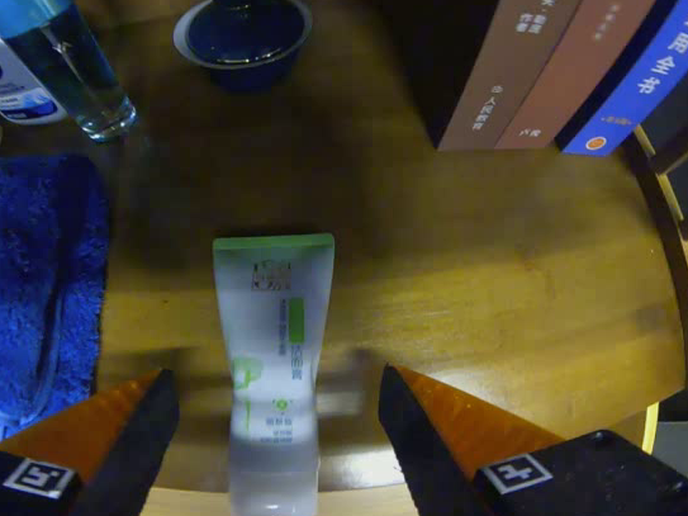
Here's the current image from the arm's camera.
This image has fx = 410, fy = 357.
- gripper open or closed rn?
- open
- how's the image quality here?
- dim, a bit soft and grainy
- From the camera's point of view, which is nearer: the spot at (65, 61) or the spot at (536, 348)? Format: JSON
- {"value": "spot at (65, 61)"}
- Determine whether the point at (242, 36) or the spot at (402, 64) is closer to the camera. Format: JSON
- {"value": "point at (242, 36)"}
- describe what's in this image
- A white and green squeeze tube stands between two black and orange gripper fingers on a wooden surface, with a blue towel, bottles, a dark blue bowl and some books around it.
